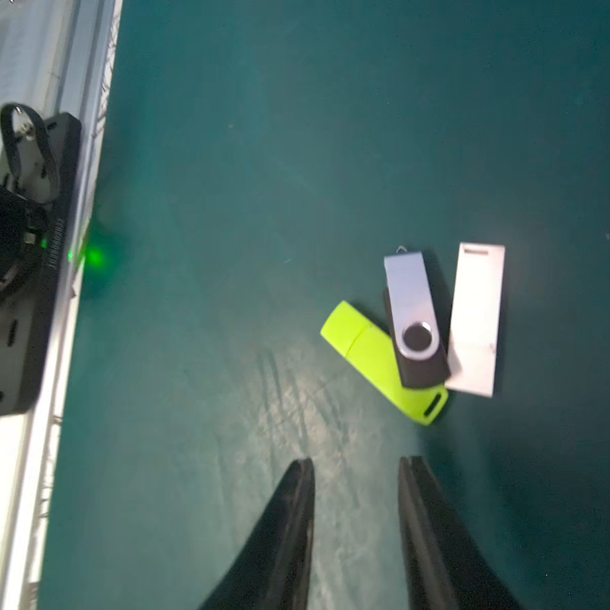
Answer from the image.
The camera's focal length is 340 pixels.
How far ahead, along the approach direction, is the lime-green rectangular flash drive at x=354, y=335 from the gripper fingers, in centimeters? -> 6.4
